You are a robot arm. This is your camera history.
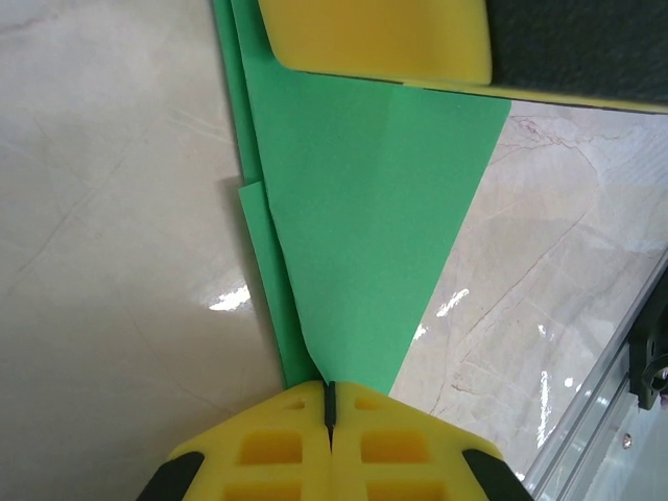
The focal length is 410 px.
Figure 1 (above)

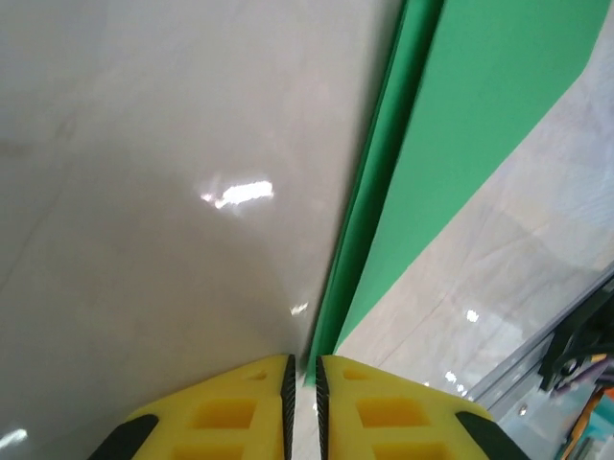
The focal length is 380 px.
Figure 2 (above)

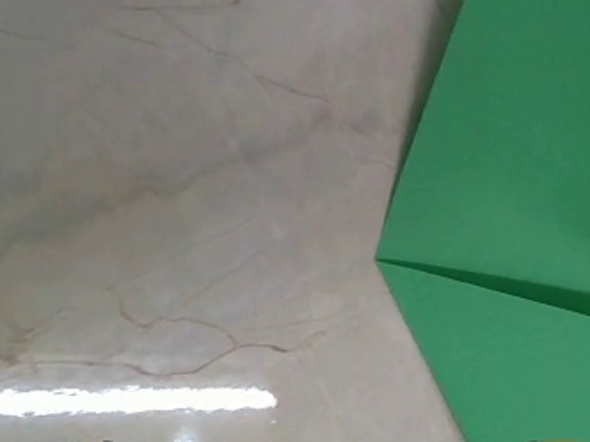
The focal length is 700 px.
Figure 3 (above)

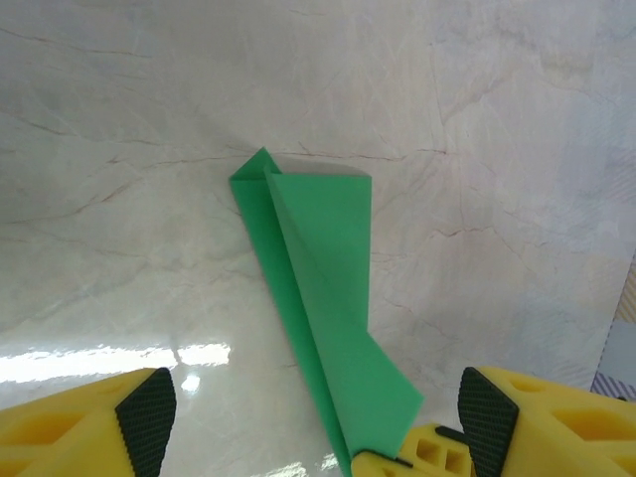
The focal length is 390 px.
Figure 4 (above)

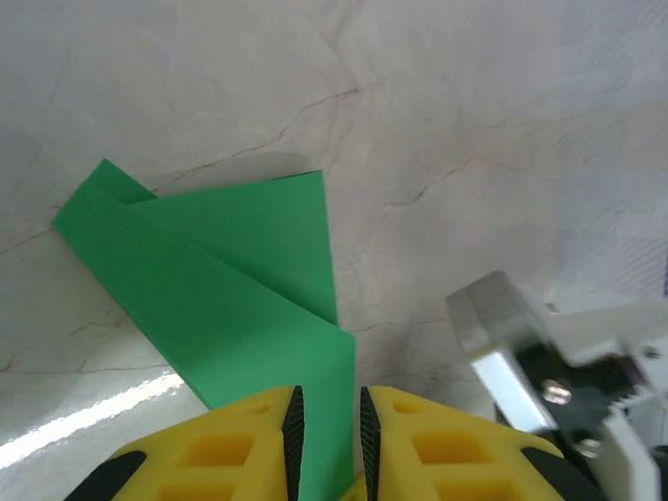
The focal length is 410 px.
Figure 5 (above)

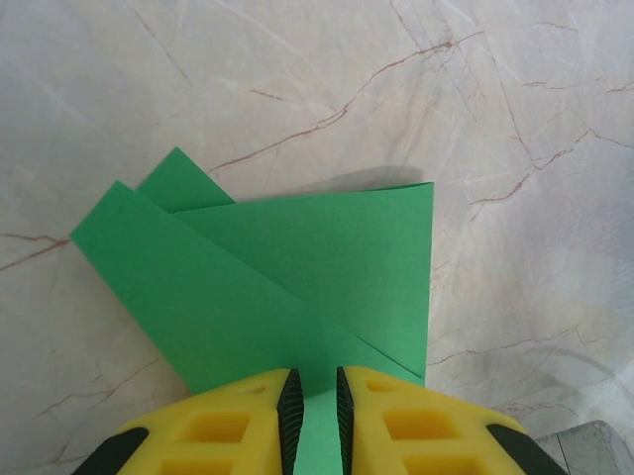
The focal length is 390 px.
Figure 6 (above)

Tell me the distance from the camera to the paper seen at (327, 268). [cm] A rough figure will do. 9
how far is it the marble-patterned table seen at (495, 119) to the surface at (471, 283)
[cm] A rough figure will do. 5
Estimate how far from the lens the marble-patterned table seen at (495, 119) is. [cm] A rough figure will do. 11
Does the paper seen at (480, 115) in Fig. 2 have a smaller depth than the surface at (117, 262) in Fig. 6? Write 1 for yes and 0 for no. 0
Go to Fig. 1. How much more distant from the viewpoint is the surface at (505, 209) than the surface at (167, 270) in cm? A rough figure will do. 7
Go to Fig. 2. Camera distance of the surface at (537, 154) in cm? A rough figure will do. 13
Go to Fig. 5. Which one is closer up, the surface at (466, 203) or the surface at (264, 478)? surface at (264, 478)
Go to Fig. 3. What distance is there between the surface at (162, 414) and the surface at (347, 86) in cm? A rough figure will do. 7
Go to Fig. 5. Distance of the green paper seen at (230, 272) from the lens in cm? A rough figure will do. 12
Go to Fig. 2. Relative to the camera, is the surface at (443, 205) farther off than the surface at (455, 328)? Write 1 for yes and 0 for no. 0
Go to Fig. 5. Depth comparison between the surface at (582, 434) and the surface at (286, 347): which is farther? surface at (286, 347)
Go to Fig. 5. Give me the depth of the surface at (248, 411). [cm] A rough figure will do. 8
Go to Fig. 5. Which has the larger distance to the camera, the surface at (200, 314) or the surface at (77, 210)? surface at (200, 314)
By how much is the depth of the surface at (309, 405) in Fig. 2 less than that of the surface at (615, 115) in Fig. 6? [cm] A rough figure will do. 4
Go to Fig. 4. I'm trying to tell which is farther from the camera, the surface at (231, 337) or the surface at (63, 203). surface at (231, 337)
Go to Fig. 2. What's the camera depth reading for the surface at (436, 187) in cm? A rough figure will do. 10
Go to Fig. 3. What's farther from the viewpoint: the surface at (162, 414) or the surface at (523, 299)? surface at (523, 299)
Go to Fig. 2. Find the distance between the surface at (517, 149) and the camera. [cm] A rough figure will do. 12
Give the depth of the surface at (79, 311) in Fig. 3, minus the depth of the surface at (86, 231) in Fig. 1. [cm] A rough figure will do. 6
